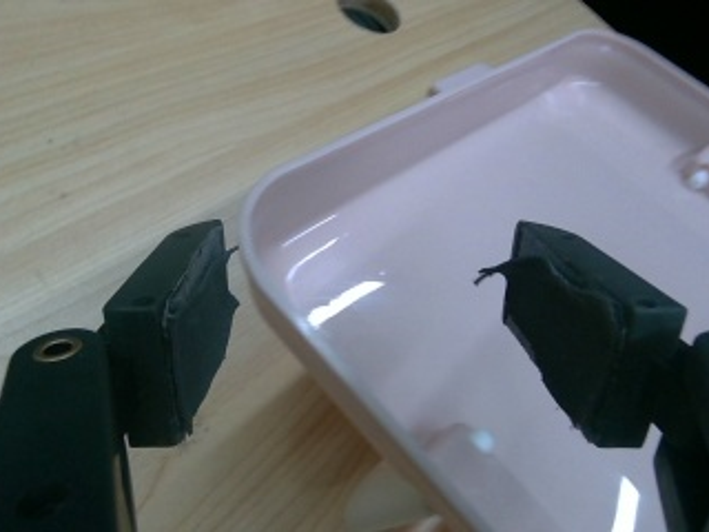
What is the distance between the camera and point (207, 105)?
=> Depth: 252mm.
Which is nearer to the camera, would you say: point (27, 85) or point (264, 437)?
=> I'd say point (264, 437).
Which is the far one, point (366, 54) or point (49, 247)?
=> It would be point (366, 54).
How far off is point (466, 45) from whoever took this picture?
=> It's roughly 367mm from the lens.
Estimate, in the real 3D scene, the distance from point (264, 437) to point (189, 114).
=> 165mm
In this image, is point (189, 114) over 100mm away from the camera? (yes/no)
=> yes
